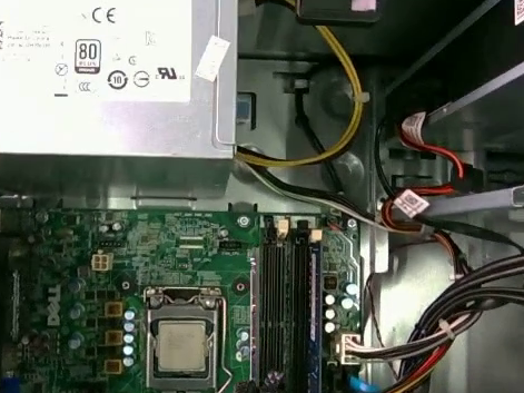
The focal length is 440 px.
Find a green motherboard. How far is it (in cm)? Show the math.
Pixel: (141, 321)
Edge pixels: (13, 340), (329, 340)
Apparent span = 329 - 13 = 316 px
Real span: about 20.5 cm
Distance from the camera = focal length * real span / apparent span = 440 * 20.5 / 316 = 28.5 cm
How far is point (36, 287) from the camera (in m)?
0.287
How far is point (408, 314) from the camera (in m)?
0.314
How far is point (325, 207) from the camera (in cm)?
30.1
